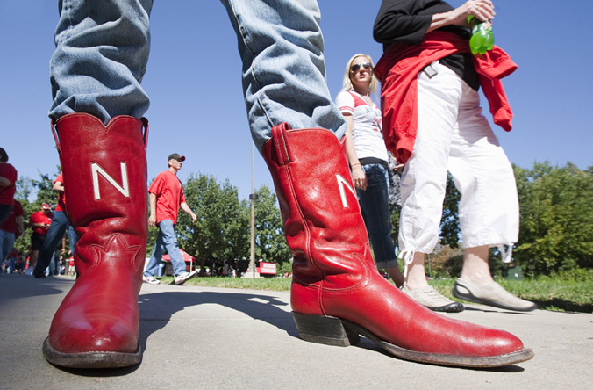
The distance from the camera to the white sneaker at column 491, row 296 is 139.9 centimetres.
